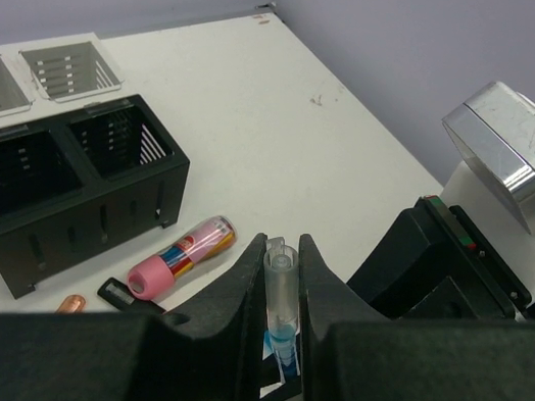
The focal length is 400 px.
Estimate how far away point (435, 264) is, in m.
0.166
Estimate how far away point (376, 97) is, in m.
0.832
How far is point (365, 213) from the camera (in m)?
0.642
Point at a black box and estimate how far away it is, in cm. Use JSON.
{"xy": [110, 162], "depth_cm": 47.7}
